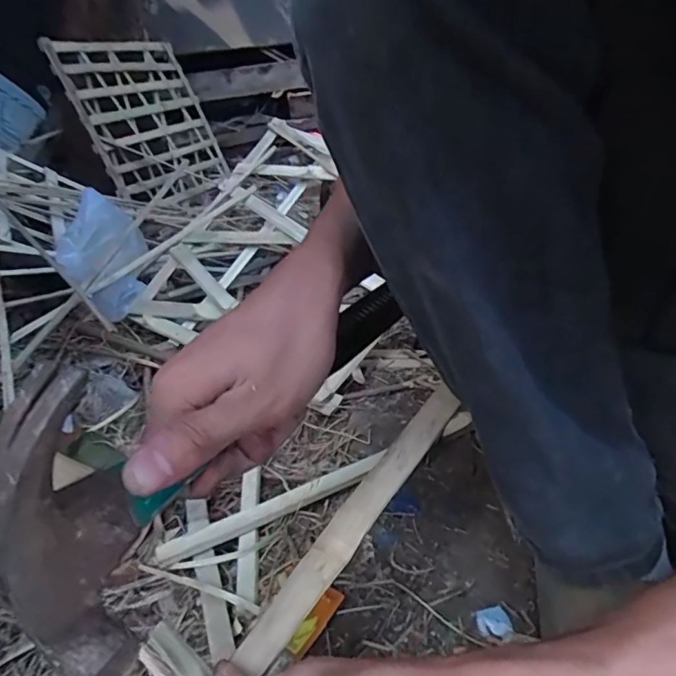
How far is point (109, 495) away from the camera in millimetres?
196

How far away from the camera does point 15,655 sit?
0.389 meters

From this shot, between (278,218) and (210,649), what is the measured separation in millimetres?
693

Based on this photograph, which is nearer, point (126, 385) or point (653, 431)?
point (653, 431)

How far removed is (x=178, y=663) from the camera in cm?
26.5

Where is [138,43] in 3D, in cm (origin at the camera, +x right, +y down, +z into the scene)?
(-54.1, -79.9, 139.4)

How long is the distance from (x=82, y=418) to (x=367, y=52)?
66.3 centimetres

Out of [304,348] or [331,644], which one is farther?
[331,644]

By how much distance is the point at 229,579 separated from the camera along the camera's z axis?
17.33 inches

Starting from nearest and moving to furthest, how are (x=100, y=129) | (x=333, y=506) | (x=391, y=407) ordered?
(x=333, y=506), (x=391, y=407), (x=100, y=129)

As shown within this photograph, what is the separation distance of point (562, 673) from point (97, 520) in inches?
7.00

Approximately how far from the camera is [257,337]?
22.7 cm

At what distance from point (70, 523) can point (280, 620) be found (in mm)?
146

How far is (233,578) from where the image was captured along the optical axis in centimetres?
44.3

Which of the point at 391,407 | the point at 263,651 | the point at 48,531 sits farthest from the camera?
the point at 391,407

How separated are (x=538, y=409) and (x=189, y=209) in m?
1.380

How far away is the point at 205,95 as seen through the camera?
5.638ft

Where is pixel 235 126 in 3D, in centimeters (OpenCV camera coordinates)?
(-40.4, -83.2, 202.0)

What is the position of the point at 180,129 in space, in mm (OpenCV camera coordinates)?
(-460, -609, 1500)

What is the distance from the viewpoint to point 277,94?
82.71 inches

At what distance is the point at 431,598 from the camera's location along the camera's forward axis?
41.0cm

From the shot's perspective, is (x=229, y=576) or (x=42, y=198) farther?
(x=42, y=198)

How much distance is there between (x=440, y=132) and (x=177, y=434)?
0.158m
